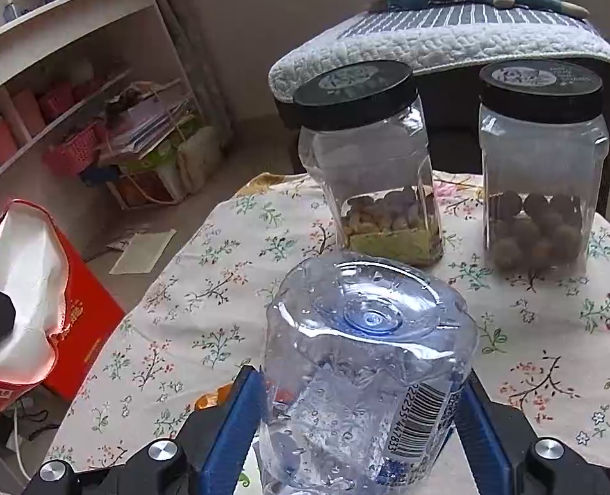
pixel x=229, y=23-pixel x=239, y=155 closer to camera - Pixel x=229, y=23.
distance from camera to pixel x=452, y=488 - 0.191 m.
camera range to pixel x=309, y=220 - 0.427 m.
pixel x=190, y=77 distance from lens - 1.202 m.
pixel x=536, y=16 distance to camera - 0.477 m.
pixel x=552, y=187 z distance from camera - 0.235 m.
